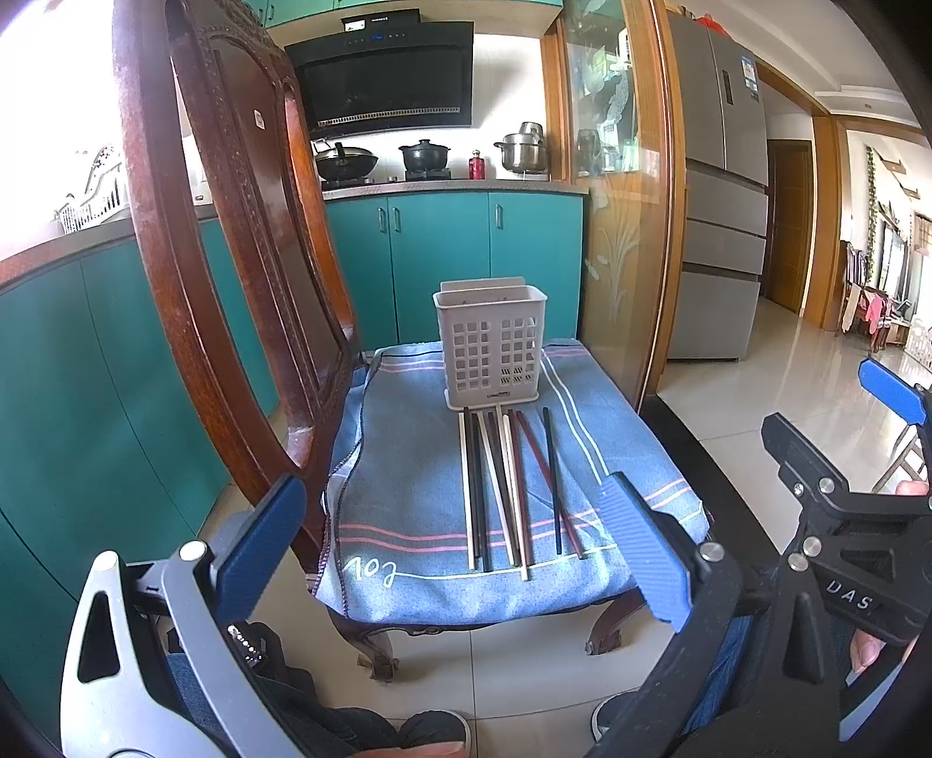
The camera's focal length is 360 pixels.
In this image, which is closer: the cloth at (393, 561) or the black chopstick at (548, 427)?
The cloth is closest.
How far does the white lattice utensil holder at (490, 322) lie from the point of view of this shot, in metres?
The depth is 0.459 m.
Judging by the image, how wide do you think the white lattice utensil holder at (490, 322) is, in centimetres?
Looks like 13.6 cm.
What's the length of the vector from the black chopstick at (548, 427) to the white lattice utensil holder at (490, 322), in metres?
That's roughly 0.157 m.
